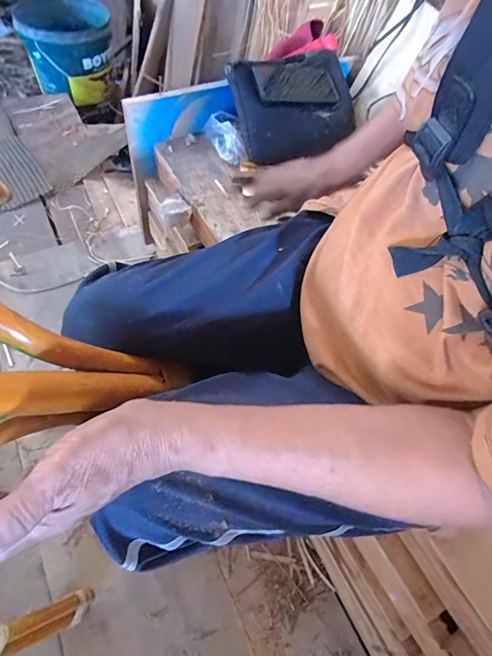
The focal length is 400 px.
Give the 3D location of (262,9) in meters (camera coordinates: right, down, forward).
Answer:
(0.046, -0.892, 1.131)

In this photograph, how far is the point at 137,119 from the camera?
2.338ft

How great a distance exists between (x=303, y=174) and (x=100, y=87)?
130.0 centimetres

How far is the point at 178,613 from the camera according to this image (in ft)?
2.03

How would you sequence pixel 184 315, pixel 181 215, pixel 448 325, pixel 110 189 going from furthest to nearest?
pixel 110 189 > pixel 181 215 > pixel 184 315 > pixel 448 325

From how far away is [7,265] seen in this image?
0.94m

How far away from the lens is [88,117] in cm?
147.1

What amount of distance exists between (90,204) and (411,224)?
40.13 inches

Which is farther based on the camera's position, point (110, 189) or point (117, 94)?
point (117, 94)

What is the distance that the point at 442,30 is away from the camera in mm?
245

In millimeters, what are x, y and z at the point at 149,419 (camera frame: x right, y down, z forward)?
(-58, 54, 241)

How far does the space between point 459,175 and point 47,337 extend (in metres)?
0.30

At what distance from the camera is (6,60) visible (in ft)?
5.76

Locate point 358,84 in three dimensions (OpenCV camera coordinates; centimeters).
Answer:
(23.6, -51.2, 84.8)

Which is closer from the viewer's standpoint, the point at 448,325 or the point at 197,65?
the point at 448,325

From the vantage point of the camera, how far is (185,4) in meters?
1.23

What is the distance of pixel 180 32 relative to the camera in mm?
1283

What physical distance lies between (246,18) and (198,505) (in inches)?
53.42

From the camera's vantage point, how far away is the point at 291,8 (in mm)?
1079

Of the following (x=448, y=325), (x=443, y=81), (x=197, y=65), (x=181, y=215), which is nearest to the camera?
(x=443, y=81)

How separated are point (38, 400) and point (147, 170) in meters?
0.67

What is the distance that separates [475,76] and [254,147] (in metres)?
0.56

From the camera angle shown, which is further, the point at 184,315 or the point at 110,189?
the point at 110,189
